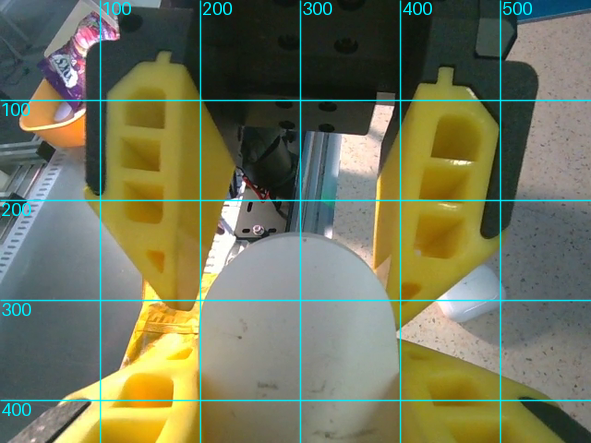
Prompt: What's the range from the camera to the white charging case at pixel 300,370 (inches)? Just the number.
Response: 2.6

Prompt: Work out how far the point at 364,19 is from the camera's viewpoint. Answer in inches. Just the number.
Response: 3.8

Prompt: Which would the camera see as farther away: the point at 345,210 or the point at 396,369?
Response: point at 345,210

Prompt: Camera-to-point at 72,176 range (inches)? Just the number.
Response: 24.8

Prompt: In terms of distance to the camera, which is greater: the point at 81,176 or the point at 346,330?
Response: point at 81,176

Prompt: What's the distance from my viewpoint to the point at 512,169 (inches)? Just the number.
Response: 3.2

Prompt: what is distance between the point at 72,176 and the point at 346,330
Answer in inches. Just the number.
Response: 27.6

